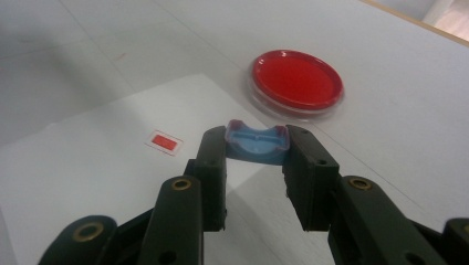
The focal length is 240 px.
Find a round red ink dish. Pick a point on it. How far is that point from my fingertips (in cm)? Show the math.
Where the fingertips would meet: pixel (253, 146), depth ~ 11.2 cm
Round red ink dish: pixel (296, 86), depth ~ 18.9 cm
Ahead = object depth - fingertip depth = 18.9 - 11.2 = 7.7 cm
Right of the fingertips ~ 4.1 cm
Down from the fingertips ~ -4.2 cm
Straight-line distance = sqrt(ahead**2 + right**2 + down**2) = sqrt(7.7**2 + 4.1**2 + (-4.2)**2) = 9.7 cm
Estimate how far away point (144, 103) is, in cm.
17.4
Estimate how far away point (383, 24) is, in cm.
32.4
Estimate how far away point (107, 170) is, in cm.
13.6
